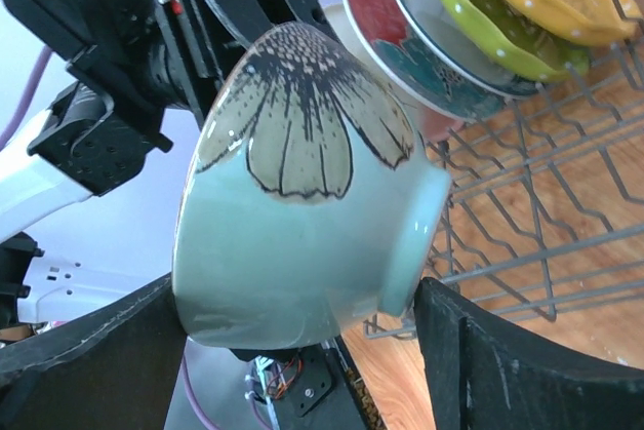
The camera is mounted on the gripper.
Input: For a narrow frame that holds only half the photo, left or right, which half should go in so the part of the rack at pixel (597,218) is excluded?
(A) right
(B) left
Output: B
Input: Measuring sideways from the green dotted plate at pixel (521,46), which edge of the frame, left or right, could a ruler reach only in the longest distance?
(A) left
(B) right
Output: A
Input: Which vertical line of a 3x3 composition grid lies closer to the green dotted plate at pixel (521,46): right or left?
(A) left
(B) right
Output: B
